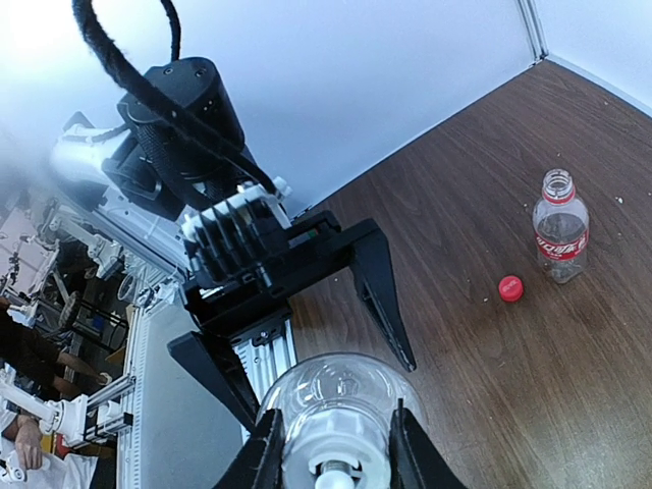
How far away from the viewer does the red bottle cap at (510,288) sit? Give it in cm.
approximately 37.7 centimetres
